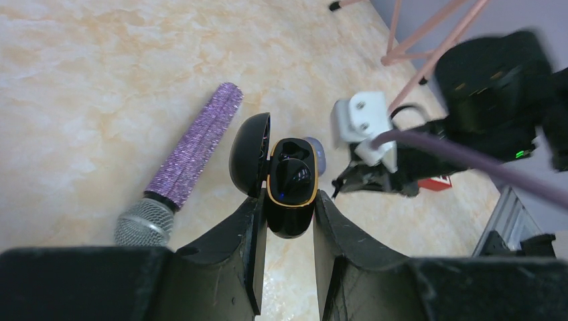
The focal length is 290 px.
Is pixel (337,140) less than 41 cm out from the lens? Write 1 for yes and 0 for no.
1
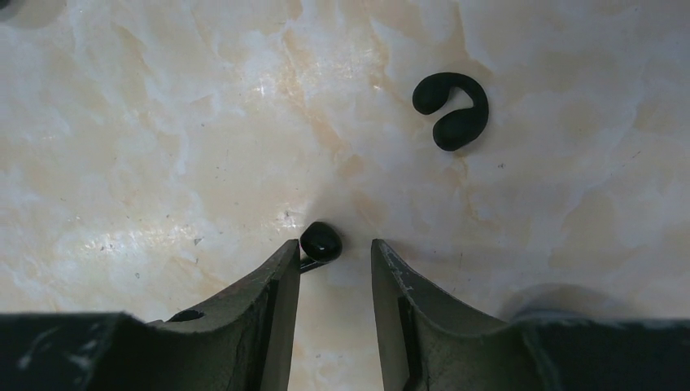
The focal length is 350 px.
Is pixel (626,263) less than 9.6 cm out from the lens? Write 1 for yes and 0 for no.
0
